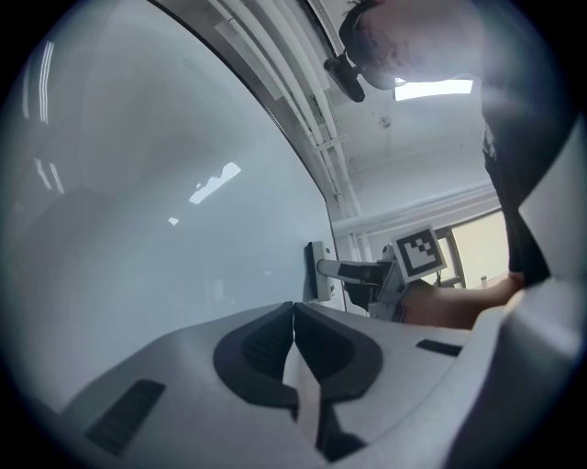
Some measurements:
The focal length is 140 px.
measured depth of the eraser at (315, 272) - 24.4cm.
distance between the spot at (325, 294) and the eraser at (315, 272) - 4.4cm.
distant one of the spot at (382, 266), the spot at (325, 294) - The spot at (325, 294).
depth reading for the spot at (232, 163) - 14.0cm.
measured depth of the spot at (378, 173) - 228.3cm.
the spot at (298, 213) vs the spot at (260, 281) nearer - The spot at (260, 281).
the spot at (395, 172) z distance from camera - 216.1cm.
